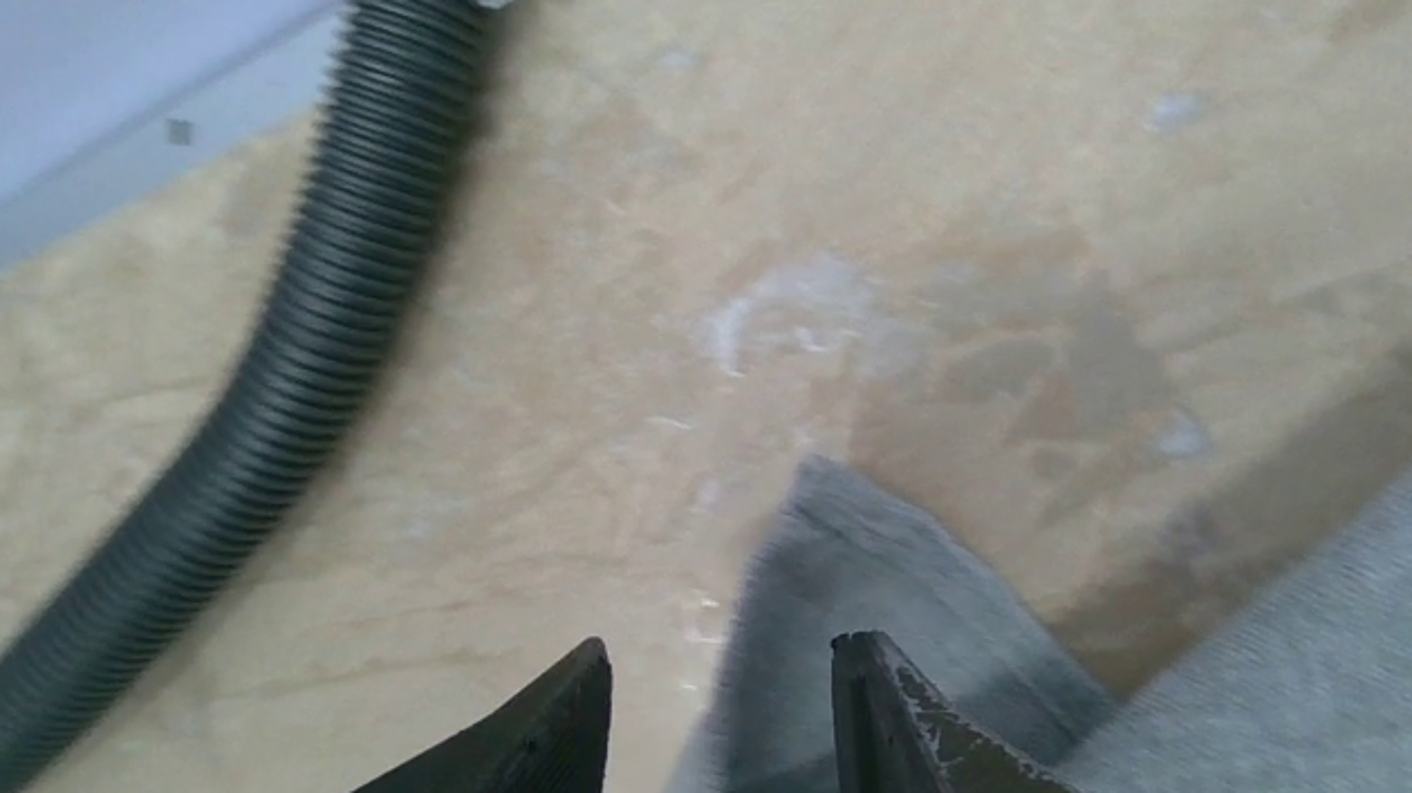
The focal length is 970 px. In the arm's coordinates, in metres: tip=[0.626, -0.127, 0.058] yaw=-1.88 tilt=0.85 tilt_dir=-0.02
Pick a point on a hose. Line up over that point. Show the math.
Hose: pixel (162, 565)
Spot straight below the gripper: (801, 616)
Offset right in the image ≈ -0.131 m
Offset up in the image ≈ 0.006 m
Image right, in the arm's axes = (cos(yaw), sin(yaw)) = (cos(-1.88), sin(-1.88)) = (-0.304, -0.953)
Image up, in the arm's axes = (-sin(yaw), cos(yaw)) = (0.953, -0.304)
Move = offset right · image right + offset up · image up = -0.131 · (-0.304, -0.953) + 0.006 · (0.953, -0.304) = (0.046, 0.123) m
Target = tip + move = (0.626, -0.127) + (0.046, 0.123) = (0.672, -0.004) m
Length of the move = √(0.046² + 0.123²) = 0.131 m
Already lined up (within 0.02 m)? 0.131 ≥ 0.02, so no
